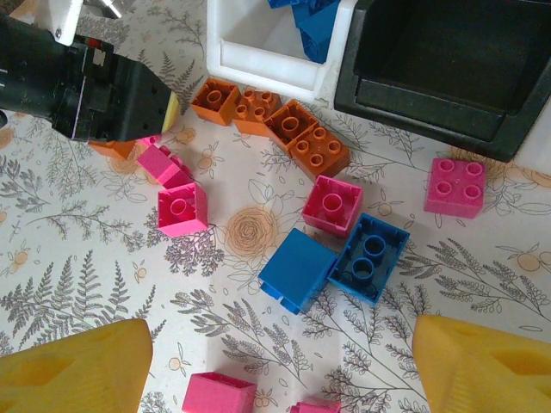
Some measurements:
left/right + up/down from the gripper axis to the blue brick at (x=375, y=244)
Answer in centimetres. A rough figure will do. 6 right, then 4 down
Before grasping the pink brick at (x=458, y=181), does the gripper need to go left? no
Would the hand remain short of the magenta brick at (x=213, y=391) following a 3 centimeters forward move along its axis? yes
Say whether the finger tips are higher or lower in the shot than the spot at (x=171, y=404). higher
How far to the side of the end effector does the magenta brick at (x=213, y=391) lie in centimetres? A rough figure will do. 4 left
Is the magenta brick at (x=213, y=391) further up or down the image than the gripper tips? down
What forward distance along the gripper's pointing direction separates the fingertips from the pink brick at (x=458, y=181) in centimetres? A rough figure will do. 13
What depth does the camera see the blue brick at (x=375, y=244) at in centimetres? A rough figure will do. 21
